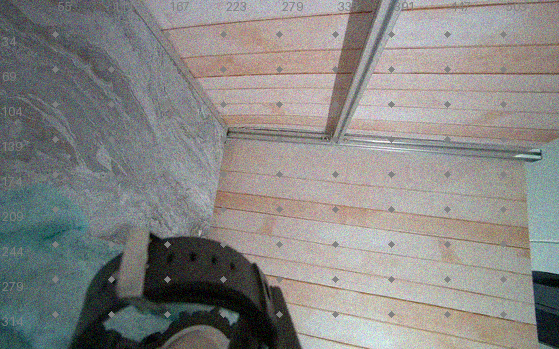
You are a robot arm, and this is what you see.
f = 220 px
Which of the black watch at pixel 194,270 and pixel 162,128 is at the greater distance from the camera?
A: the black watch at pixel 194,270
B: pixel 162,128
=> B
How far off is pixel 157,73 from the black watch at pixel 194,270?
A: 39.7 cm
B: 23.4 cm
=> A
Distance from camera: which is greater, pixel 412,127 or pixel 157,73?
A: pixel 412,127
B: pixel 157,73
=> A
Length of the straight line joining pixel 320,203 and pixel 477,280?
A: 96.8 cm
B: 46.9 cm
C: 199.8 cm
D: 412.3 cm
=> B
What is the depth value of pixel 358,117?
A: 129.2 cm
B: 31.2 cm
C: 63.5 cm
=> C
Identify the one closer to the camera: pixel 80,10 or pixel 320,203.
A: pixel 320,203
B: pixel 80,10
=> B
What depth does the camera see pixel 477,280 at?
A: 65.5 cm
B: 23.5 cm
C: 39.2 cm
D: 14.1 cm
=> A
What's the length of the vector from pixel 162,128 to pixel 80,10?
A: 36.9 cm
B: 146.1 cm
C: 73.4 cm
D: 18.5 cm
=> D
